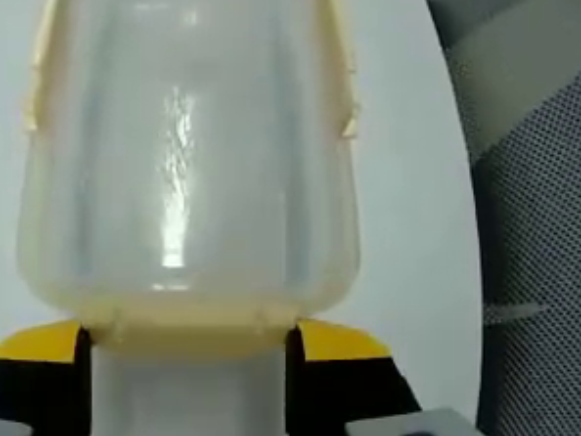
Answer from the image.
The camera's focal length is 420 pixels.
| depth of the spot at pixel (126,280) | 176 millimeters |
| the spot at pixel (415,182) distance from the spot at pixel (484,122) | 92 millimeters |
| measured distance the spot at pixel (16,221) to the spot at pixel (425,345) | 218 millimeters |
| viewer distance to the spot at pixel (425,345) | 209 millimeters |
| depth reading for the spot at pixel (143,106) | 193 millimeters |
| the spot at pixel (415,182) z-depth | 226 millimeters |
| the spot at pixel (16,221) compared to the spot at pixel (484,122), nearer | The spot at pixel (16,221) |
